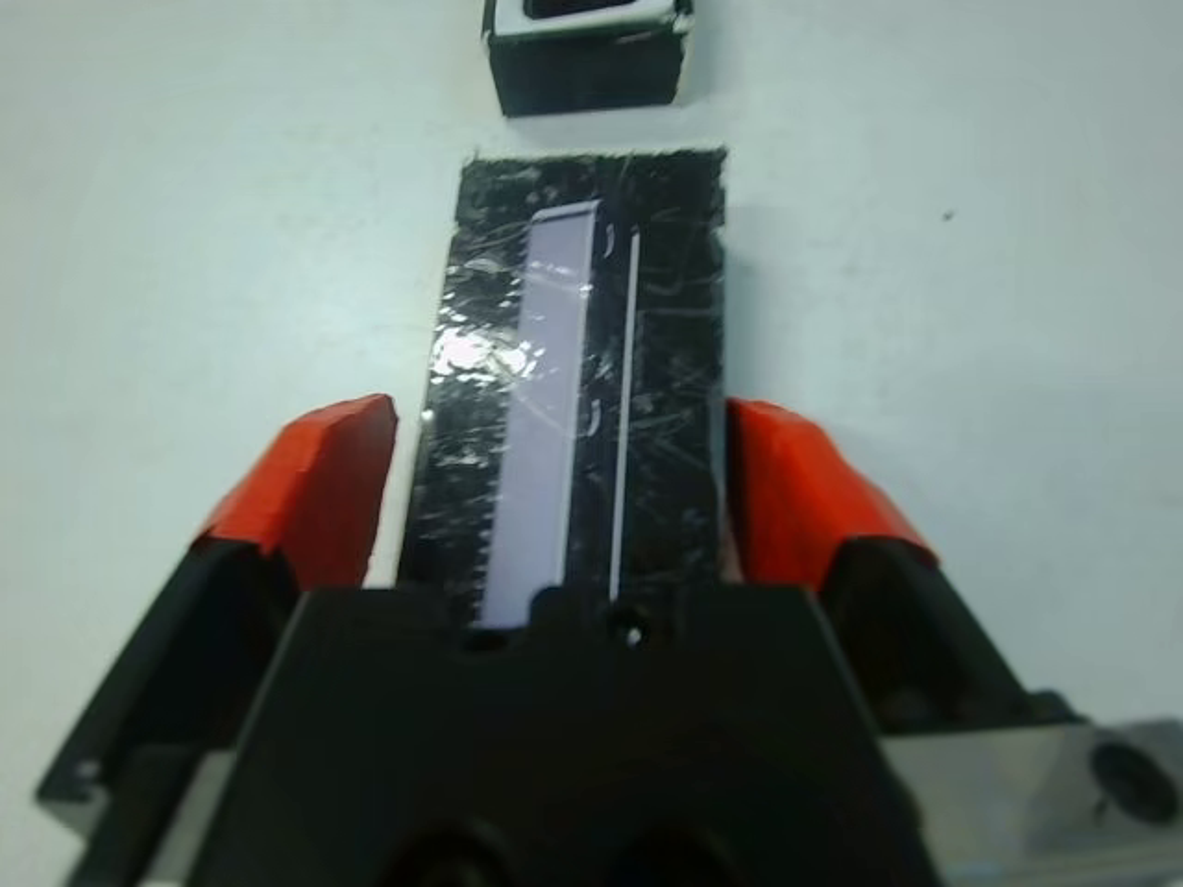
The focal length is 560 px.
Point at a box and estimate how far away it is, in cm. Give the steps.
Pixel: (564, 56)
Opposite edges: (490, 58), (684, 58)
Span in pixels = 684 - 490 = 194 px
Actual span ~ 4.7 cm
Depth = focal length * actual span / span in pixels = 560 * 4.7 / 194 = 13.6 cm
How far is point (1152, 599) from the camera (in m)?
0.103
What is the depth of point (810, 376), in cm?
12.4
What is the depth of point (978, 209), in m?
0.128
